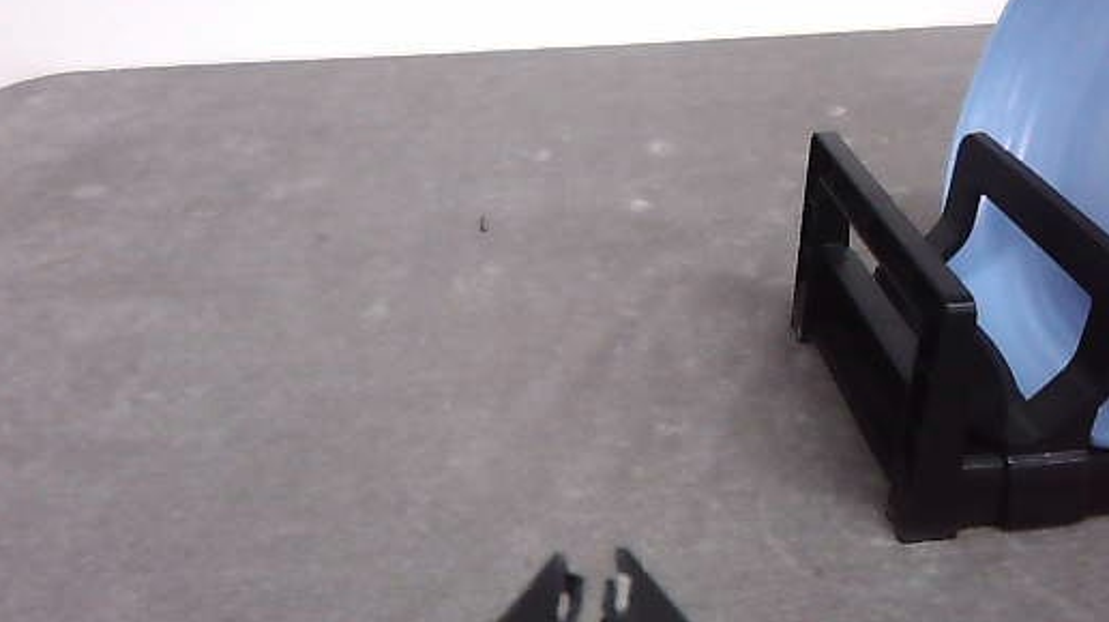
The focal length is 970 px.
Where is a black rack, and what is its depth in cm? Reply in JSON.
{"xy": [970, 451], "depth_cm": 28.1}
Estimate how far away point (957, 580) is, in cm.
26.8
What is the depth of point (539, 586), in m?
0.110
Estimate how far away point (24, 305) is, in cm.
41.2
